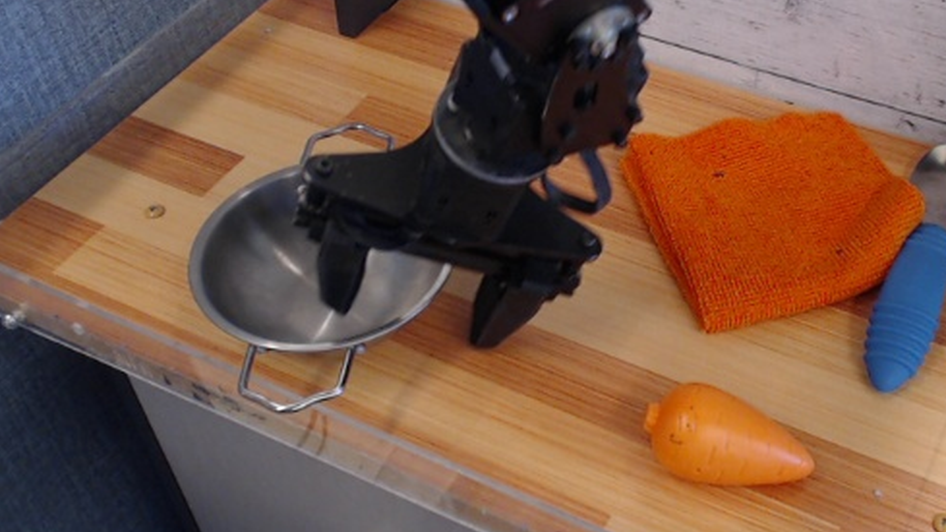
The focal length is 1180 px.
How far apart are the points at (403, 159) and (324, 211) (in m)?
0.03
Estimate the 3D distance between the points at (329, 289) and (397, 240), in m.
0.03
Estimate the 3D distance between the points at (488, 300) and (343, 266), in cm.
6.0
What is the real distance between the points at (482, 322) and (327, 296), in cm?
5.7
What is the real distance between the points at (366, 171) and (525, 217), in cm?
5.5
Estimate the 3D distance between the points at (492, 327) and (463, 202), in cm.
7.2
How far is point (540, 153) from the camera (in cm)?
35.9
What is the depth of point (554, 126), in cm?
32.9
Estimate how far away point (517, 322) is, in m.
0.42
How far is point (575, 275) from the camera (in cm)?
42.0
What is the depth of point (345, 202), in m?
0.39
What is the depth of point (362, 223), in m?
0.39
